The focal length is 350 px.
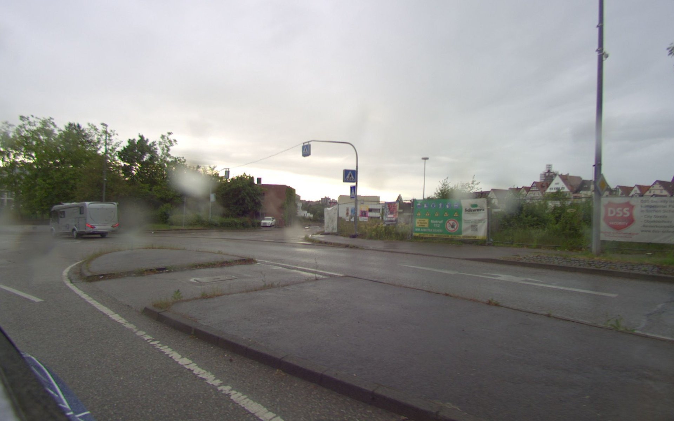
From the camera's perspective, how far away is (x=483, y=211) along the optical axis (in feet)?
48.4

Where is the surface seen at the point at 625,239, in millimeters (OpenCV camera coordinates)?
(10094, 988, 12027)

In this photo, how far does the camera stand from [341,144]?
2202 centimetres

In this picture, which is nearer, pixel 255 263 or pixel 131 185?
pixel 255 263

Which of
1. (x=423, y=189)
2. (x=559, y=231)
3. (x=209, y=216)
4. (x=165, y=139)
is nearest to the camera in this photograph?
(x=559, y=231)

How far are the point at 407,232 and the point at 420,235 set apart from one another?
30.1 inches

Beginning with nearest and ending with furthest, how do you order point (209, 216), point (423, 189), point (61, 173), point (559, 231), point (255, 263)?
1. point (255, 263)
2. point (559, 231)
3. point (209, 216)
4. point (61, 173)
5. point (423, 189)

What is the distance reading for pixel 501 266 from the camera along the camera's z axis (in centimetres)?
937

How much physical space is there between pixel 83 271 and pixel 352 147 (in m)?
15.3

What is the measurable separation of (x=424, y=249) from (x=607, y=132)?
22.8 ft

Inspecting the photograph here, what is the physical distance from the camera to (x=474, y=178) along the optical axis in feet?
55.3

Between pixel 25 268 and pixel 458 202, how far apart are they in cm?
1607

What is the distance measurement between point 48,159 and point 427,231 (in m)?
44.8

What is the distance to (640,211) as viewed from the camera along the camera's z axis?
1173 cm

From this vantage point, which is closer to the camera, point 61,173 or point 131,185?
point 131,185

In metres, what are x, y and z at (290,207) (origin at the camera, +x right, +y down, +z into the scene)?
(-7.94, -0.34, 68.03)

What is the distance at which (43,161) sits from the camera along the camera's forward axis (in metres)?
40.2

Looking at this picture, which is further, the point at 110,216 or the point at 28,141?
the point at 28,141

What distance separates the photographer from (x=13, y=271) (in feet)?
34.0

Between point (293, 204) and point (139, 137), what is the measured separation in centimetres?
3650

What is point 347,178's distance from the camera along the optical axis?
20.8 m

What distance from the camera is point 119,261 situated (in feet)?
35.2

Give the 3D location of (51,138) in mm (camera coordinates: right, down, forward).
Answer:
(-33836, -8261, 42235)
